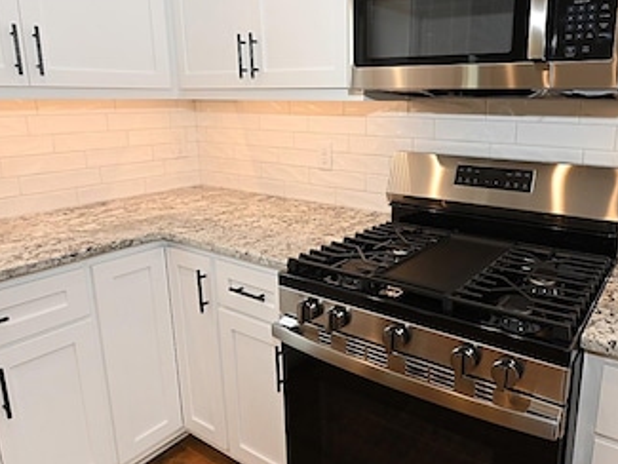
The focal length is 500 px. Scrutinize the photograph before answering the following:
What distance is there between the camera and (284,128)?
7.30ft

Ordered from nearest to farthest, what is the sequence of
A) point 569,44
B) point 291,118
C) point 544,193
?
1. point 569,44
2. point 544,193
3. point 291,118

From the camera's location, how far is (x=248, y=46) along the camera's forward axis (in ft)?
6.03

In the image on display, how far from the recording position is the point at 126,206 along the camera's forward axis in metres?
2.29

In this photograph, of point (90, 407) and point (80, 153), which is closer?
point (90, 407)

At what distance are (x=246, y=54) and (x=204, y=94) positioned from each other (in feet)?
1.04

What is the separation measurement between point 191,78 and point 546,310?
1.66 meters

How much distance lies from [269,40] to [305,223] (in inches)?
26.4

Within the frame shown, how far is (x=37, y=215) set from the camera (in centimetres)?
215

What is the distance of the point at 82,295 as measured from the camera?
1.78m

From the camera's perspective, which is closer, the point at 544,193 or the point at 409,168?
the point at 544,193

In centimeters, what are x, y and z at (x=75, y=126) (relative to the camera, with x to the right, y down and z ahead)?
(-94, -45, 222)

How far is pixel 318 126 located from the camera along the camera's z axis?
2.09 metres

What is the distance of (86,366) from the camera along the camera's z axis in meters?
1.83

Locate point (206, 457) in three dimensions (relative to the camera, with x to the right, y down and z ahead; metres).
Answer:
(-0.39, 0.91, 2.19)

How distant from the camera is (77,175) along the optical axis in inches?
89.3

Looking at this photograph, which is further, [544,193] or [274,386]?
[274,386]

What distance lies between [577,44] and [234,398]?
1.59 meters

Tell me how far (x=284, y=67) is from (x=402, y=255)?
0.81m

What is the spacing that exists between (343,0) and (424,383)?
1.14 meters

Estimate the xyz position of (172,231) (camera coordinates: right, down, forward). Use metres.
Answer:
(-0.47, -0.01, 1.90)

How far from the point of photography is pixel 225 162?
2.54 metres

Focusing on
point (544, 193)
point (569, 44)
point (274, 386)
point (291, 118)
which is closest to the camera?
point (569, 44)
